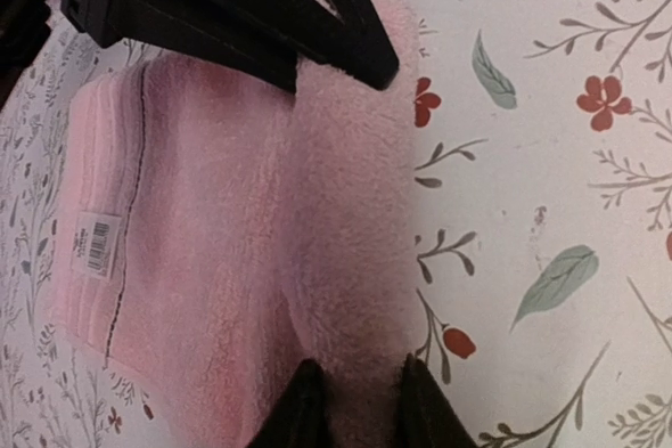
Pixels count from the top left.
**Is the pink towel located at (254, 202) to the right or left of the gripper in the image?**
Left

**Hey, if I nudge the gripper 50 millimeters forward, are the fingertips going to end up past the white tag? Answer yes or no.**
No

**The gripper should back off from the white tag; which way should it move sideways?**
Right

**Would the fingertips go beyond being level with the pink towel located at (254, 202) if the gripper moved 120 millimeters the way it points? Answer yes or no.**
Yes

